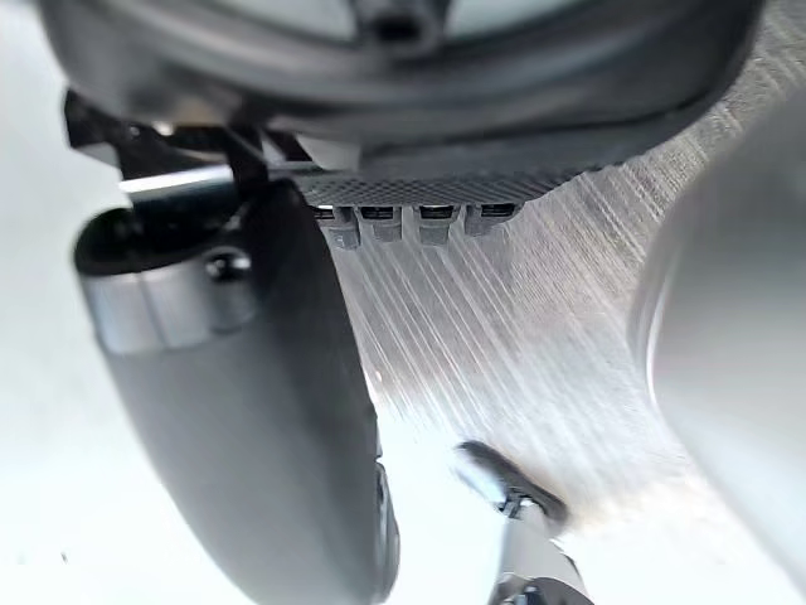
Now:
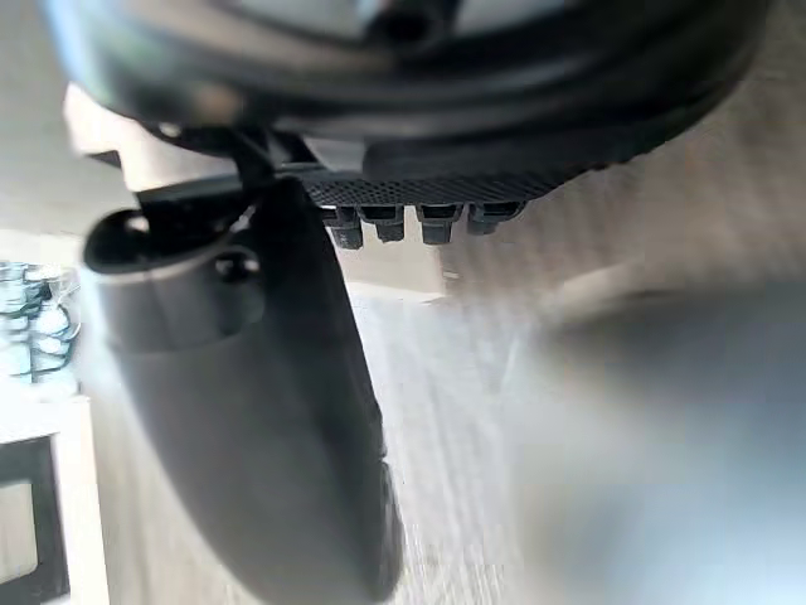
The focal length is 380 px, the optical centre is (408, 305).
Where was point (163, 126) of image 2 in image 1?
on the gripper
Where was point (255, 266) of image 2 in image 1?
on the gripper
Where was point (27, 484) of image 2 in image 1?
out of view
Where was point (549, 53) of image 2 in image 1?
on the gripper
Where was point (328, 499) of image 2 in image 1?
on the gripper
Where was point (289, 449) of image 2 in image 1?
on the gripper
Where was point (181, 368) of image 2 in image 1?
on the gripper
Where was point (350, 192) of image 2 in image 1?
on the gripper
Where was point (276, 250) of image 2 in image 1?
on the gripper
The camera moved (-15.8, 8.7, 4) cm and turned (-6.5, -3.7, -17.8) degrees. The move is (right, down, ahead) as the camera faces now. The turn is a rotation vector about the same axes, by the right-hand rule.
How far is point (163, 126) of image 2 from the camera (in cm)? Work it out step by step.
Same point in image 1: it moves with the camera, so can't triangulate
Estimated depth ≈ 4.9 cm
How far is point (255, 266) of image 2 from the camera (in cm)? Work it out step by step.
Same point in image 1: it moves with the camera, so can't triangulate
Estimated depth ≈ 5.2 cm
